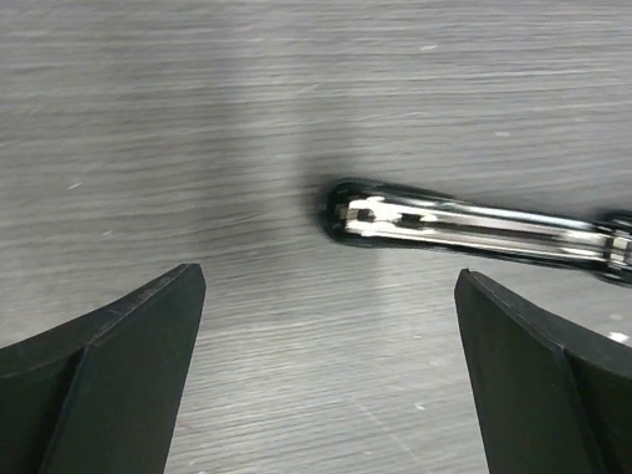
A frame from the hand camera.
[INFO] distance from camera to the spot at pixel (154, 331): 111 millimetres.
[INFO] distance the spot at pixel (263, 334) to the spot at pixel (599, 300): 175 millimetres.
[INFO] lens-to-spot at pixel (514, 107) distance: 226 millimetres.
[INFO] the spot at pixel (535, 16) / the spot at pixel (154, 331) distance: 218 millimetres.
